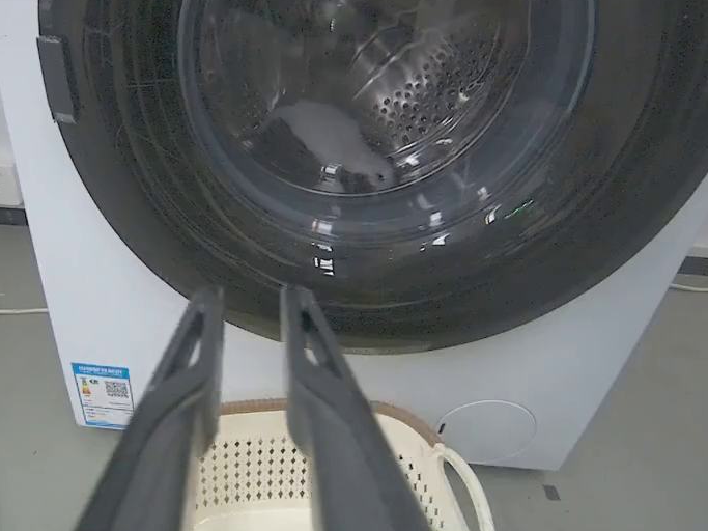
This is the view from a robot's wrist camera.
Between the point at (595, 157) and the point at (389, 333), which is further from where the shot was taken?
Options: the point at (595, 157) | the point at (389, 333)
Answer: the point at (389, 333)
Between the point at (257, 178) and the point at (139, 70), which is further from where the shot was taken?
Options: the point at (257, 178) | the point at (139, 70)
Answer: the point at (257, 178)
Between the point at (7, 284) and the point at (174, 53), which is further from where the shot was taken?
Options: the point at (7, 284) | the point at (174, 53)
Answer: the point at (7, 284)
What's the z-distance of the point at (654, 76) from the camera?
Options: 19.3 cm | 37.5 cm | 72.9 cm | 9.9 cm
Answer: 37.5 cm
I need the actual distance from the point at (389, 333) to the point at (257, 178), not the on-screen one.
Options: 32.8 cm | 18.8 cm
Answer: 18.8 cm
